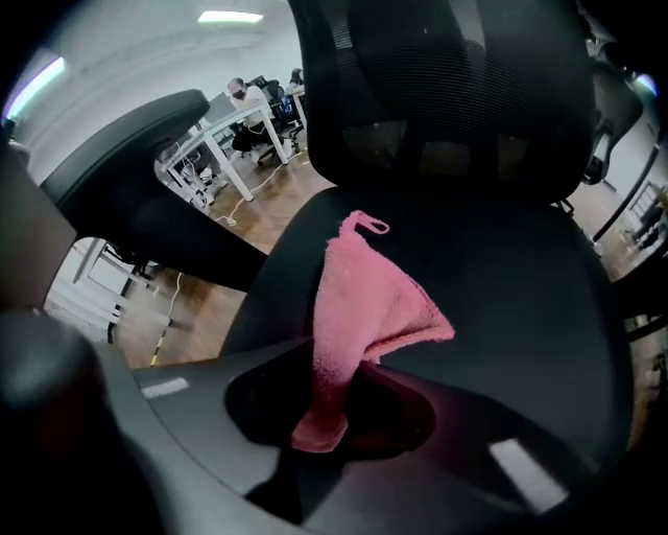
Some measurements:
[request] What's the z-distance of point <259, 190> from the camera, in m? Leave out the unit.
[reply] 1.446
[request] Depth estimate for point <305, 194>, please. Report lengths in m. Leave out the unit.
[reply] 1.201
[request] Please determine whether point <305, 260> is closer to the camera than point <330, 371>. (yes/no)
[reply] No
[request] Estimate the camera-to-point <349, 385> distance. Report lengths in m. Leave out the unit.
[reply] 0.084
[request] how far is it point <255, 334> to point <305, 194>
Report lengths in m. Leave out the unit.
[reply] 1.262
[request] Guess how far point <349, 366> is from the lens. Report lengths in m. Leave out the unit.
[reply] 0.084
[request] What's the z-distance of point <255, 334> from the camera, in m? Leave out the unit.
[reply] 0.125
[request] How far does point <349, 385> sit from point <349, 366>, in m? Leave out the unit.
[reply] 0.014
